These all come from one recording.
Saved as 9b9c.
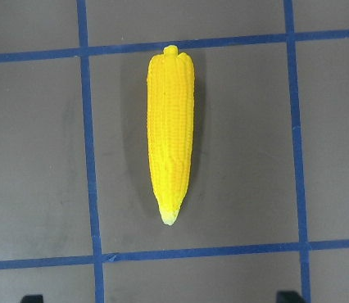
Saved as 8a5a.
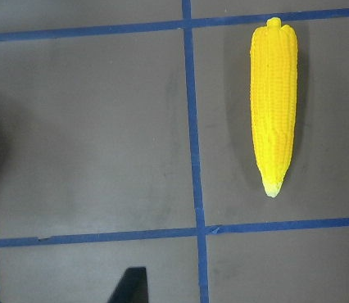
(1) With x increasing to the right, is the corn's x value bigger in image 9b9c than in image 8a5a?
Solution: no
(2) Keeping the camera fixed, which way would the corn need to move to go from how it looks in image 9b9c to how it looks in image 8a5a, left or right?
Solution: right
